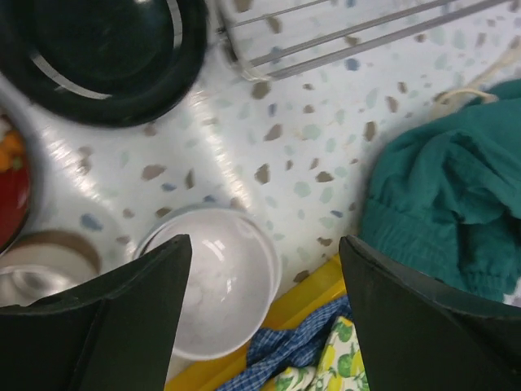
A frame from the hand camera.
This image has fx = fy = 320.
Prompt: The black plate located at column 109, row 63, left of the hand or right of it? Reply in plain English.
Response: Pretty sure it's left.

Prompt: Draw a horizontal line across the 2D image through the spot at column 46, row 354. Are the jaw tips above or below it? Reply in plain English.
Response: The jaw tips appear above the spot at column 46, row 354 in the 2D image.

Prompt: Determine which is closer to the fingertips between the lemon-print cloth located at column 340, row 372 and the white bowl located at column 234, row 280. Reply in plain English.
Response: Should be the white bowl.

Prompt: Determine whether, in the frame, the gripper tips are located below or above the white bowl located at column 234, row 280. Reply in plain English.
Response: In the frame, the gripper tips are above the white bowl located at column 234, row 280.

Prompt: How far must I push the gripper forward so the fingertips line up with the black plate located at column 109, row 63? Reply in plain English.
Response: 5.9 in along the approach axis.

